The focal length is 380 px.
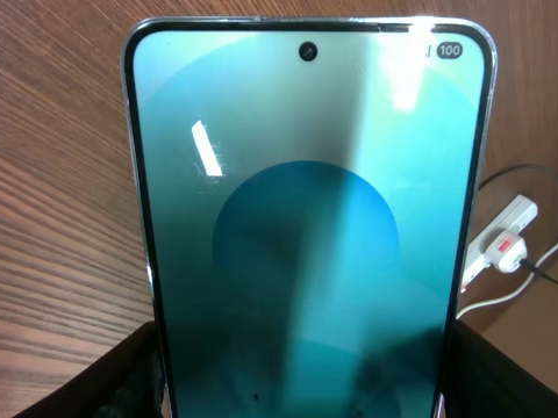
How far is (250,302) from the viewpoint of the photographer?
9.0 cm

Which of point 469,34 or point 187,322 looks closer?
point 469,34

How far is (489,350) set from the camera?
7.2cm

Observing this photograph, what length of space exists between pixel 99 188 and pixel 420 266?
20.3 cm

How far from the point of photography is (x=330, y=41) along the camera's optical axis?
0.072 m

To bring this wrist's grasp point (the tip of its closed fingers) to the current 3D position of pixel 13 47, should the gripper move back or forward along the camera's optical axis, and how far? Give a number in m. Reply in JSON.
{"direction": "forward", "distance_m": 0.081}

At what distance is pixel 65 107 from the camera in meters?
0.198

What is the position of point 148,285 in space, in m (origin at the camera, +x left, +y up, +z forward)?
(0.097, -0.057, 0.288)

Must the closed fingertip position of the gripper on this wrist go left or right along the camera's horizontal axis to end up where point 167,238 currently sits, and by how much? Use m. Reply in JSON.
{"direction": "left", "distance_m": 0.030}

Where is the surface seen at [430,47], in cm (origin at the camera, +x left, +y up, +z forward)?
(-2.9, 3.1, 7.1)

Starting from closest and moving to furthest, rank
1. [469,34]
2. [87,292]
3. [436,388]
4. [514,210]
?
[469,34] < [436,388] < [87,292] < [514,210]

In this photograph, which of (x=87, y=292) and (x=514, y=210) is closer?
(x=87, y=292)

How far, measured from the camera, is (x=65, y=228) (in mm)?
234

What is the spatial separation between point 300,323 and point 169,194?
0.043 m

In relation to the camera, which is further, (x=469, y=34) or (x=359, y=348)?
(x=359, y=348)

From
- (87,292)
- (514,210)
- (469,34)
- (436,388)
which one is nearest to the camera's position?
(469,34)

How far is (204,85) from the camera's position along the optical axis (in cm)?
7.6

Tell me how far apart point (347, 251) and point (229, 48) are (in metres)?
0.049

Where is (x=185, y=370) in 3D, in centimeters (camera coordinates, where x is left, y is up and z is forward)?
(2.4, -4.1, 9.7)

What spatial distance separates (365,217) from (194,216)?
3.7cm

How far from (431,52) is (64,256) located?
0.245m

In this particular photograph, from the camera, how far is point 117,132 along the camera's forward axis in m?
0.218

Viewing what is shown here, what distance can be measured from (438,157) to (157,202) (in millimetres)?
61

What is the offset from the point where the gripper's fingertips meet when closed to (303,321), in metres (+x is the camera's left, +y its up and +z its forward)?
(-0.001, 0.007, -0.004)

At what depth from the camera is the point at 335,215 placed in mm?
82

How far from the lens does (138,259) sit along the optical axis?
27.2 centimetres

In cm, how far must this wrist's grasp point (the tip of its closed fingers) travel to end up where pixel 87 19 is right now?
17.9
